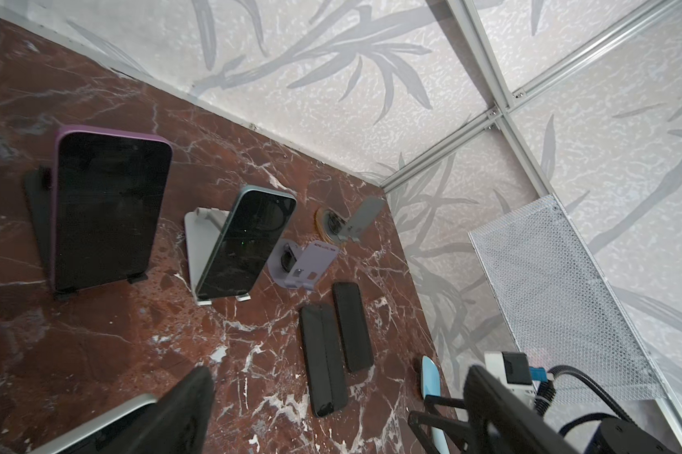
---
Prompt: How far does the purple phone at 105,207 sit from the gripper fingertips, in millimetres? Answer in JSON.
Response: {"result_mm": 232}

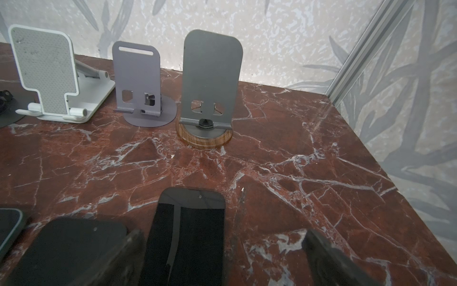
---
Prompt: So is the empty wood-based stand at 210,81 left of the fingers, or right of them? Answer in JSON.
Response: {"result": "left"}

